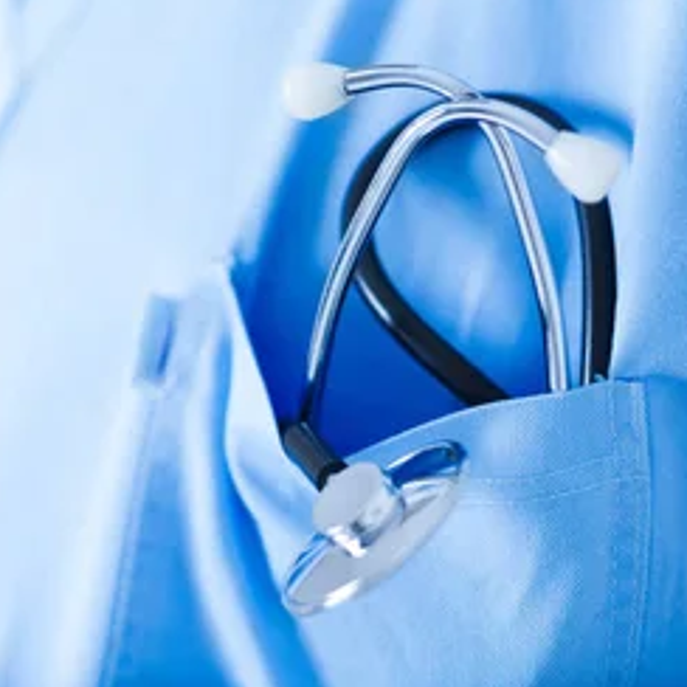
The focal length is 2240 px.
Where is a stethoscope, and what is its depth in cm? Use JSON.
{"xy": [429, 474], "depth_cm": 45.0}
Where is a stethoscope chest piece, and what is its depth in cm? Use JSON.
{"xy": [373, 525], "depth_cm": 43.1}
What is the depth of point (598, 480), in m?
0.463
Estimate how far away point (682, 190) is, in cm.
46.9
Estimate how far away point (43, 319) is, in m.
0.576
